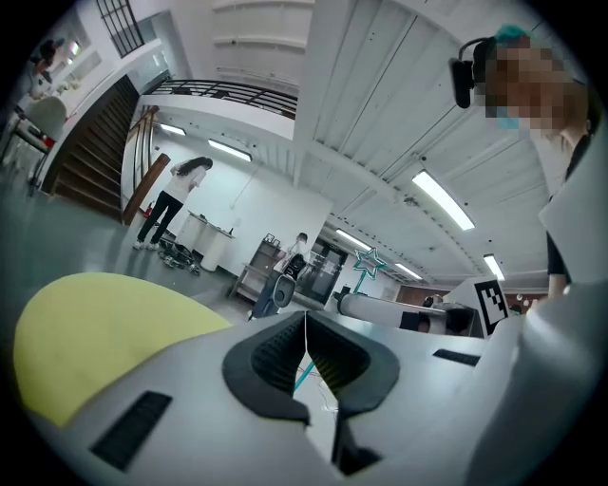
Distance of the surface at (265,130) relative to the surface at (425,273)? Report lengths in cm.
582.3
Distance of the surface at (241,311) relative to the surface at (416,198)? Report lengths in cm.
328.6
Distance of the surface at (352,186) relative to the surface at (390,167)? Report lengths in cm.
82.7
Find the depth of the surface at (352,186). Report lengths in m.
2.441
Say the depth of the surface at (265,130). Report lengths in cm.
179.2
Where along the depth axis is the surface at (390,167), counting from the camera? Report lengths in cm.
167.1
